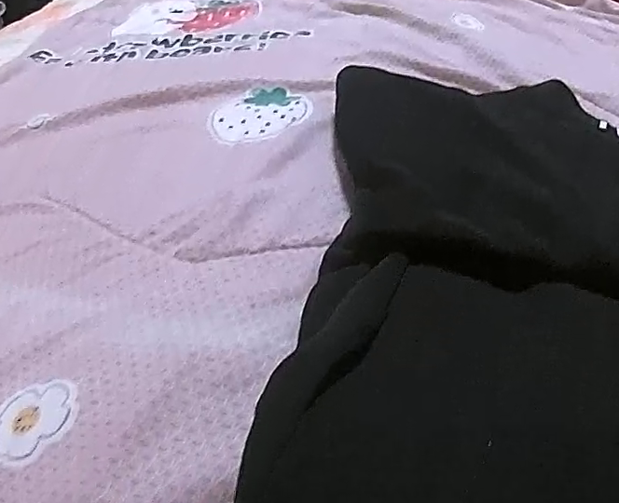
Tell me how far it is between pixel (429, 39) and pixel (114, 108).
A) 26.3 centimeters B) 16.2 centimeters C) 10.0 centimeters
A
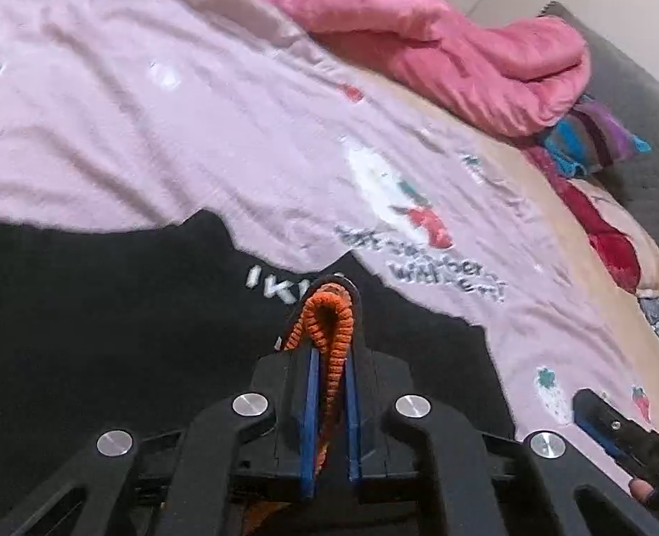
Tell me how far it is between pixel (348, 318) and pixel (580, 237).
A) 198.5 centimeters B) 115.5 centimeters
B
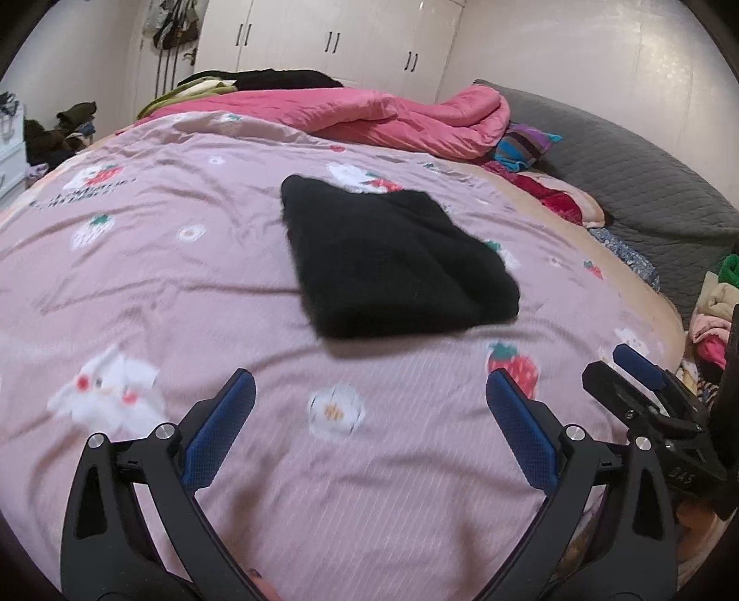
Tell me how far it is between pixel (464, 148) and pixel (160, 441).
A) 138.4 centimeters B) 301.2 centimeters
A
